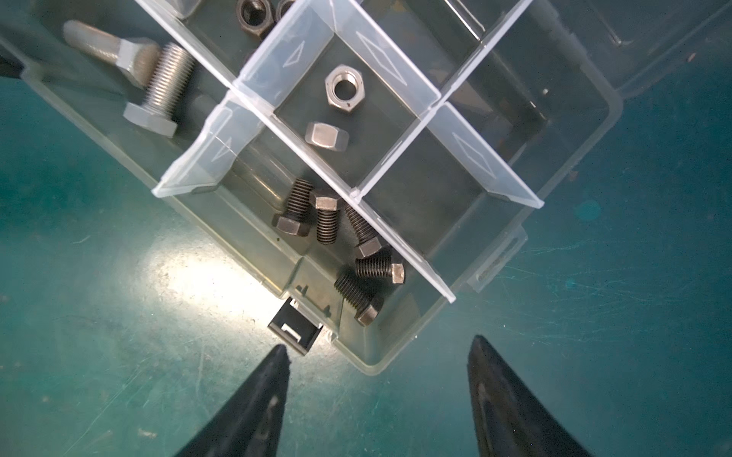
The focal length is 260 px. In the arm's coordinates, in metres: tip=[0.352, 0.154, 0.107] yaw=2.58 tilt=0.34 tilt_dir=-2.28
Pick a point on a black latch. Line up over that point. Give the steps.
Black latch: pixel (291, 324)
Spot straight below the gripper: (359, 283)
Offset right in the image ~ -0.038 m
Offset up in the image ~ -0.009 m
Image right, in the arm's axes = (cos(yaw), sin(yaw)) = (cos(2.58), sin(2.58)) = (-0.846, 0.533)
Image up, in the arm's axes = (-sin(yaw), cos(yaw)) = (-0.533, -0.846)
Move = offset right * image right + offset up * image up = -0.038 * (-0.846, 0.533) + (-0.009) * (-0.533, -0.846) = (0.037, -0.013) m
Target = tip + move = (0.352, 0.154) + (0.037, -0.013) = (0.389, 0.141) m
Length of the move = sqrt(0.037**2 + (-0.013)**2) = 0.039 m
Already lined up (within 0.02 m)? 0.039 >= 0.02, so no
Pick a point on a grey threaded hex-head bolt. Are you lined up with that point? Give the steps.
Grey threaded hex-head bolt: pixel (151, 115)
Spot straight below the gripper: (359, 283)
Offset right in the image ~ -0.119 m
Offset up in the image ~ 0.097 m
Image right, in the arm's axes = (cos(yaw), sin(yaw)) = (cos(2.58), sin(2.58)) = (-0.846, 0.533)
Image up, in the arm's axes = (-sin(yaw), cos(yaw)) = (-0.533, -0.846)
Move = offset right * image right + offset up * image up = -0.119 * (-0.846, 0.533) + 0.097 * (-0.533, -0.846) = (0.049, -0.145) m
Target = tip + move = (0.352, 0.154) + (0.049, -0.145) = (0.401, 0.009) m
Length of the move = sqrt(0.049**2 + (-0.145)**2) = 0.153 m
Lined up (within 0.02 m)? 0.153 >= 0.02, so no
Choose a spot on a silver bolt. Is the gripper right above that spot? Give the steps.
Silver bolt: pixel (133, 54)
Spot straight below the gripper: (359, 283)
Offset right in the image ~ -0.121 m
Offset up in the image ~ 0.125 m
Image right, in the arm's axes = (cos(yaw), sin(yaw)) = (cos(2.58), sin(2.58)) = (-0.846, 0.533)
Image up, in the arm's axes = (-sin(yaw), cos(yaw)) = (-0.533, -0.846)
Move = offset right * image right + offset up * image up = -0.121 * (-0.846, 0.533) + 0.125 * (-0.533, -0.846) = (0.036, -0.170) m
Target = tip + move = (0.352, 0.154) + (0.036, -0.170) = (0.388, -0.016) m
Length of the move = sqrt(0.036**2 + (-0.170)**2) = 0.174 m
Lined up (within 0.02 m)? 0.174 >= 0.02, so no
